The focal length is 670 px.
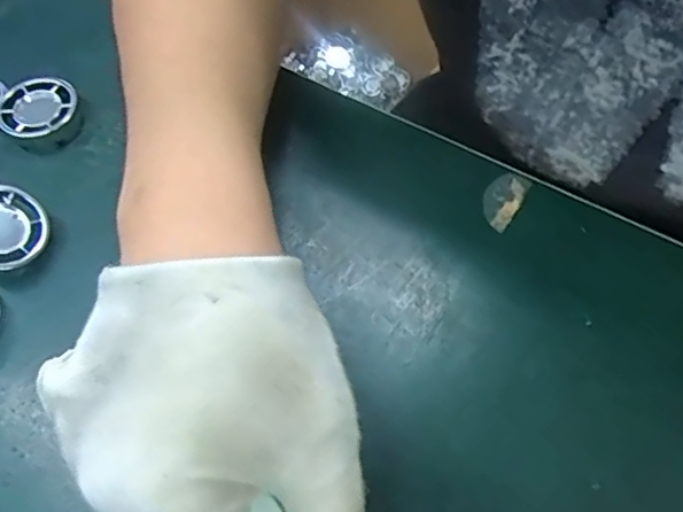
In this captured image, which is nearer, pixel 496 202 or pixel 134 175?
pixel 134 175

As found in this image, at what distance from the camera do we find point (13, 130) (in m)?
0.324

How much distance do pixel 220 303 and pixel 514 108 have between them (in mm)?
215

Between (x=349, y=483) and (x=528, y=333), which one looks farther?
(x=528, y=333)

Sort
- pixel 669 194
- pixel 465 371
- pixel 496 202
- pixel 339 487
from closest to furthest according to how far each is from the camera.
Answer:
pixel 339 487 < pixel 465 371 < pixel 496 202 < pixel 669 194

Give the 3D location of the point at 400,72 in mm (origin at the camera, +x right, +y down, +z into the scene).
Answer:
(117, -365, 1337)

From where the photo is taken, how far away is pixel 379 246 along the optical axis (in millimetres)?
292

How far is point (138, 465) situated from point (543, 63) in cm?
26.9

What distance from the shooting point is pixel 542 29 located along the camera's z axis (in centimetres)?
32.8

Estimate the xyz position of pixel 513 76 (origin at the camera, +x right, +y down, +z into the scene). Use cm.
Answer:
(8.7, -9.1, 34.1)

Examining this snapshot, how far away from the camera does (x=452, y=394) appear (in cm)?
26.5

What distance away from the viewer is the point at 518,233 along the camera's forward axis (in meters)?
0.293

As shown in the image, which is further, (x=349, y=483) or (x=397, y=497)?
(x=397, y=497)

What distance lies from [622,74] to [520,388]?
16.7 centimetres

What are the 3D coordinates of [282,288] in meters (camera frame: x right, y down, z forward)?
(-0.018, 0.010, 0.206)

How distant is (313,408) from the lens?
0.200 m

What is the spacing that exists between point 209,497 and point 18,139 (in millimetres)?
230

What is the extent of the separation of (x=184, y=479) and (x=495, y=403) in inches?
5.30

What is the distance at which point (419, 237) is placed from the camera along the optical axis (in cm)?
29.2

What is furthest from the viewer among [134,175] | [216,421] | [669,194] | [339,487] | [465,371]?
[669,194]

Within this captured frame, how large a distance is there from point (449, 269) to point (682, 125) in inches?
5.47

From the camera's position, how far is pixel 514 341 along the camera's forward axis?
0.270m

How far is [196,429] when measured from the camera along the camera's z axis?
0.177 m
